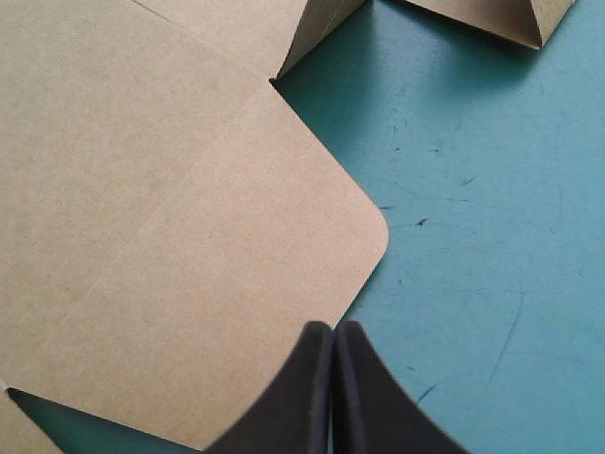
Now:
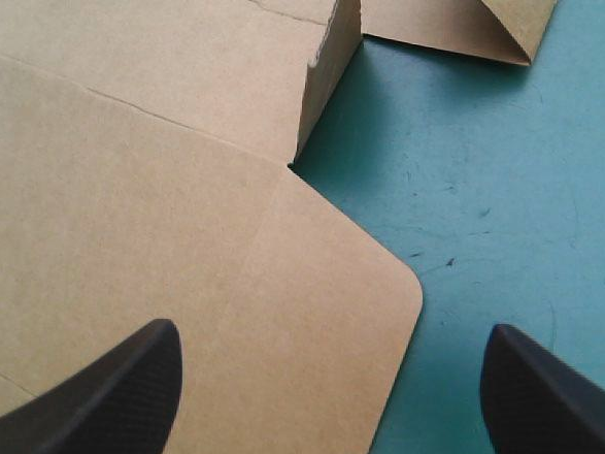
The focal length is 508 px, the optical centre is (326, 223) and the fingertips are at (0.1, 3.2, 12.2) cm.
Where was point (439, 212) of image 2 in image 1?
[419, 171]
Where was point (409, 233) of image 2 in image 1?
[384, 185]
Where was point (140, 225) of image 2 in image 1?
[78, 104]
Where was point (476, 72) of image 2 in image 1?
[483, 51]
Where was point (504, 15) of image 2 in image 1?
out of view
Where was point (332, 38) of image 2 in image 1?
out of view
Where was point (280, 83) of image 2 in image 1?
[280, 7]
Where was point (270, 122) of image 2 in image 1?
[260, 37]
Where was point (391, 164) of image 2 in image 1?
[378, 115]
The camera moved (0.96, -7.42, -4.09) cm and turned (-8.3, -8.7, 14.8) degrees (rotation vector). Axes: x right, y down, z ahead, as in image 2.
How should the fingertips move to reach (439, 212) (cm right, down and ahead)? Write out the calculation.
In image 1: (419, 171)
Lens distortion: small
Corrected for the turn = (419, 171) rotated by (8.3, 8.7, -14.8) degrees = (477, 58)
Disparity in y = 58 − 212 = -154 px
Pixels from centre = 58 − 223 = -165 px
Depth = (focal length × move down − pixels from centre × move ahead) / disparity = (508 × (-7.42) − (-165) × (-4.09)) / (-154) = (-3769.36 − 674.85) / (-154) = -4444.21 / (-154) = 28.9 cm
Right of the camera = (x − centre x) × depth / focal length = (439 − 326) × 28.9 / 508 = 6.4 cm
Down from the camera = (y − centre y) × depth / focal length = (212 − 223) × 28.9 / 508 = -0.6 cm
Offset = (right, down, depth) − fingertips = (6.4, -0.6, 28.9) − (0.1, 3.2, 12.2) = (6.3, -3.8, 16.7) cm
Is that point where the fingertips would close? no
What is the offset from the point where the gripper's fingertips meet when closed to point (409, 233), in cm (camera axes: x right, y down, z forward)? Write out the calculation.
In image 1: (384, 185)
Lens distortion: small
Corrected for the turn = (384, 185) rotated by (8.3, 8.7, -14.8) degrees = (444, 83)
Disparity in y = 83 − 233 = -150 px
Pixels from centre = 83 − 223 = -140 px
Depth = (focal length × move down − pixels from centre × move ahead) / disparity = (508 × (-7.42) − (-140) × (-4.09)) / (-150) = (-3769.36 − 572.6) / (-150) = -4341.96 / (-150) = 28.9 cm
Right of the camera = (x − centre x) × depth / focal length = (409 − 326) × 28.9 / 508 = 4.7 cm
Down from the camera = (y − centre y) × depth / focal length = (233 − 223) × 28.9 / 508 = 0.6 cm
Offset = (right, down, depth) − fingertips = (4.7, 0.6, 28.9) − (0.1, 3.2, 12.2) = (4.6, -2.6, 16.7) cm
Is that point where the fingertips would close? no
